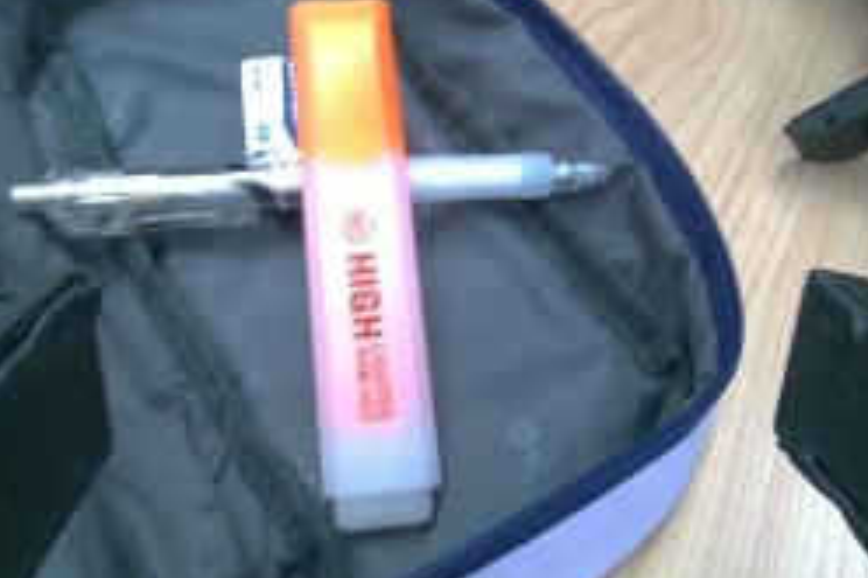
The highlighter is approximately two centimetres in width.
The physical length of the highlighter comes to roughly twelve centimetres.
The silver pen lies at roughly eighteen centimetres from the camera.
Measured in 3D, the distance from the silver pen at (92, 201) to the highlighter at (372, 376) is eight centimetres.
